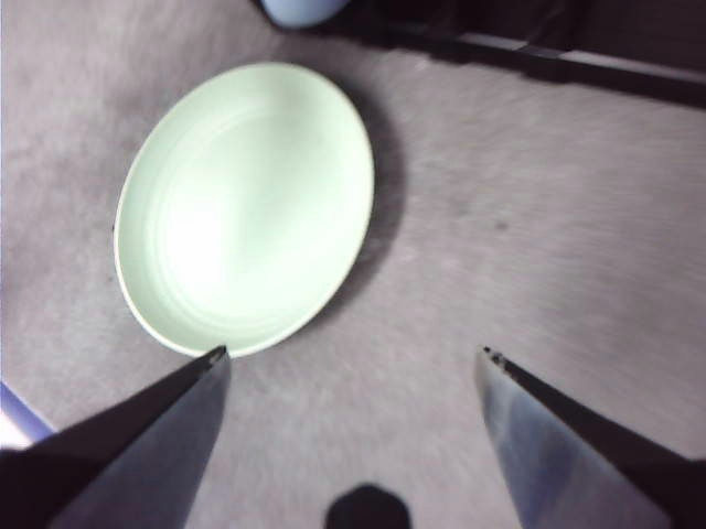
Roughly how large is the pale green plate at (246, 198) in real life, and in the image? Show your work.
Physical span ≈ 19.5 cm
Edges: (175, 348), (313, 73)
Apparent span = √((313 − 175)² + (348 − 73)²) = 308 px
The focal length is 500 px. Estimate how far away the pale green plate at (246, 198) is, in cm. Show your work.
Distance from the camera = focal length × physical span ÷ apparent span = 500 × 19.5 ÷ 308 = 31.7 cm
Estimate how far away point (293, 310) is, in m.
0.31
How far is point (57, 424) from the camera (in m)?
0.37
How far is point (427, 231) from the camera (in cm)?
29.3
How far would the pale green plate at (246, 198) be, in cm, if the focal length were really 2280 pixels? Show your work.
Distance from the camera = focal length × physical span ÷ apparent span = 2280 × 19.5 ÷ 308 = 144.4 cm
